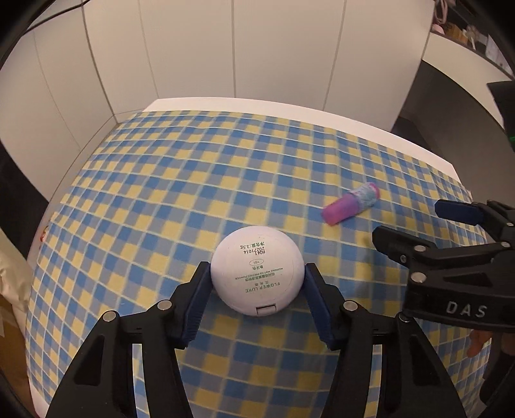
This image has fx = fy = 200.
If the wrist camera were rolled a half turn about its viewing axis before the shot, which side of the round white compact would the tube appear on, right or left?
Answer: Left.
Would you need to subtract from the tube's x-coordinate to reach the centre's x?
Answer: Yes.
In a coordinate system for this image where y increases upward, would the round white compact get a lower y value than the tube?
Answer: Yes.
